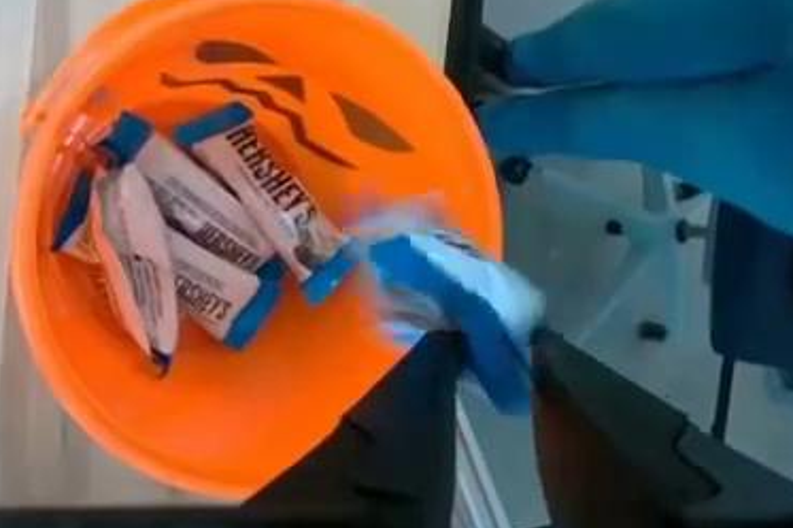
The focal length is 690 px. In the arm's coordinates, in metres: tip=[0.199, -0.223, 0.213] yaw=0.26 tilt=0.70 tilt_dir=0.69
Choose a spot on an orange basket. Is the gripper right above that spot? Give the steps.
Orange basket: pixel (130, 411)
Where the gripper would land: (489, 360)
Error right in the image ≈ -0.027 m
Error up in the image ≈ -0.033 m
Image right, in the arm's axes = (cos(yaw), sin(yaw)) = (cos(0.26), sin(0.26)) = (0.966, 0.257)
Image up, in the arm's axes = (-sin(yaw), cos(yaw)) = (-0.257, 0.966)
Move = error right × image right + error up × image up = -0.027 × (0.966, 0.257) + (-0.033) × (-0.257, 0.966) = (-0.018, -0.039) m
Target = tip + move = (0.199, -0.223) + (-0.018, -0.039) = (0.181, -0.262) m
Distance to move = √((-0.018)² + (-0.039)²) = 0.043 m
Lined up (within 0.02 m)? 0.043 ≥ 0.02, so no
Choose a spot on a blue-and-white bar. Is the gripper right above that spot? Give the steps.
Blue-and-white bar: pixel (449, 290)
Where the gripper would land: (489, 360)
Error right in the image ≈ -0.002 m
Error up in the image ≈ 0.011 m
Image right, in the arm's axes = (cos(yaw), sin(yaw)) = (cos(0.26), sin(0.26)) = (0.966, 0.257)
Image up, in the arm's axes = (-sin(yaw), cos(yaw)) = (-0.257, 0.966)
Move = error right × image right + error up × image up = -0.002 × (0.966, 0.257) + 0.011 × (-0.257, 0.966) = (-0.005, 0.010) m
Target = tip + move = (0.199, -0.223) + (-0.005, 0.010) = (0.194, -0.213) m
Distance to move = √((-0.005)² + 0.010²) = 0.011 m
Lined up (within 0.02 m)? 0.011 < 0.02, so yes
